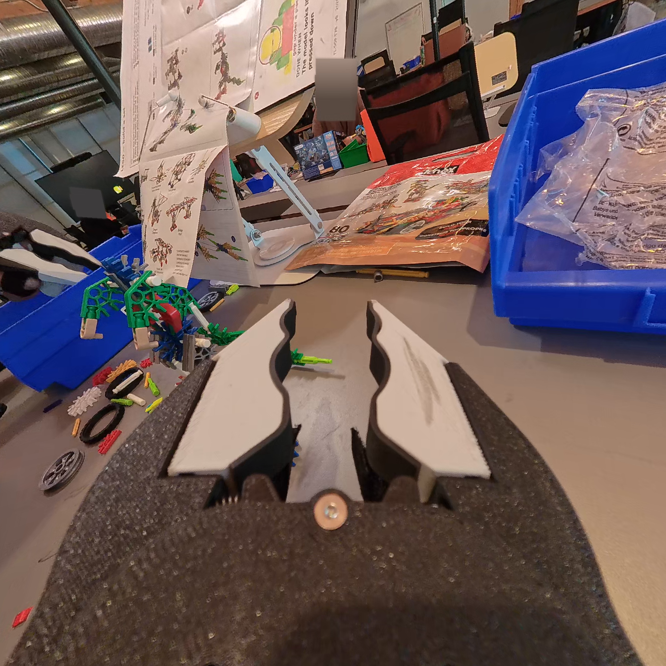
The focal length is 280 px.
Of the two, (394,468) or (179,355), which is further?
(179,355)

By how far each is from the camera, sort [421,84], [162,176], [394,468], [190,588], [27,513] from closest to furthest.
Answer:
[190,588] < [394,468] < [27,513] < [162,176] < [421,84]

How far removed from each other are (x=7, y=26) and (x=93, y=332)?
18.642ft

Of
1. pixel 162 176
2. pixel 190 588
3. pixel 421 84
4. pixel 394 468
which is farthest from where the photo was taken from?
pixel 421 84

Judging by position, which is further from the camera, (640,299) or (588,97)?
(588,97)

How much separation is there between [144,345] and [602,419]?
0.854ft

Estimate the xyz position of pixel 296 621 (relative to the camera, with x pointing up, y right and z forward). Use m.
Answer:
(-0.041, -0.005, 0.039)

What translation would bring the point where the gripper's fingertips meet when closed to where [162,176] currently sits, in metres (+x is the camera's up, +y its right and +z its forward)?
(0.158, -0.190, 0.157)

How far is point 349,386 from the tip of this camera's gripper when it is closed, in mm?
87

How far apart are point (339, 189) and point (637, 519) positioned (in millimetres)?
611

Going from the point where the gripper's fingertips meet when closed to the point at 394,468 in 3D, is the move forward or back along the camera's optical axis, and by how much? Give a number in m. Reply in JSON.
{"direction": "back", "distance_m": 0.081}

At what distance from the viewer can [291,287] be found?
1.192ft

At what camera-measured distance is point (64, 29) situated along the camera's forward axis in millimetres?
837

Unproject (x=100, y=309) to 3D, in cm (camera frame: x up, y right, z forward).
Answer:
(1.7, -17.1, 20.5)

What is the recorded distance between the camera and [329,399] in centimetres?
21.5

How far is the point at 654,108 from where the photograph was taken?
20.2 centimetres

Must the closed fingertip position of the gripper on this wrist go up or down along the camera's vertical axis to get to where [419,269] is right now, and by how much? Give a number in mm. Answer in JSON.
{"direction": "up", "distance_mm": 49}

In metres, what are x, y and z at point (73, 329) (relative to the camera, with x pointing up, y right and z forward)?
(0.005, -0.337, 0.364)

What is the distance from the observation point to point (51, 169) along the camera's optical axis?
4873 millimetres

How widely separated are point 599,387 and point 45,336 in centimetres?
53.6

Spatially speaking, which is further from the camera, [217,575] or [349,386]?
[349,386]

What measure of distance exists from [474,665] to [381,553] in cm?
1.6

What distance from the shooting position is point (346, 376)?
226mm

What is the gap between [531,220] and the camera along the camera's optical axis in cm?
18.9

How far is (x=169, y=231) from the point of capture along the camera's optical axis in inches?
11.38

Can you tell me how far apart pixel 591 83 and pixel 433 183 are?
0.173 metres

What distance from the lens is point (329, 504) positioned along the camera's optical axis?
0.054 meters
